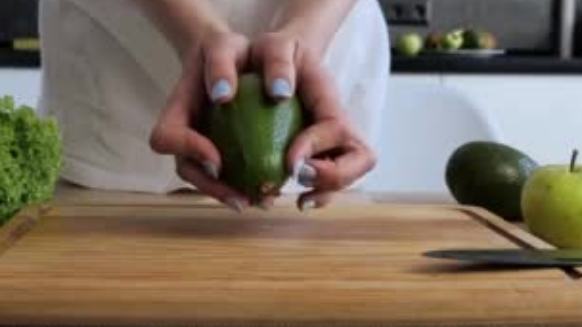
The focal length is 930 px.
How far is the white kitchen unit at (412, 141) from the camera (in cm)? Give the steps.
Opposite edges: (419, 77), (419, 192)
Physical size ≈ 17.8 cm
Size in the image = 192 - 77 = 115 px
Depth = focal length * physical size / size in the image = 930 * 17.8 / 115 = 143.9 cm
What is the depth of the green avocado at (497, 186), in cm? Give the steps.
Opposite edges: (446, 161), (523, 187)
Physical size ≈ 7.6 cm
Size in the image = sqrt((523 - 446)^2 + (187 - 161)^2) = 81 px
Depth = focal length * physical size / size in the image = 930 * 7.6 / 81 = 87.3 cm
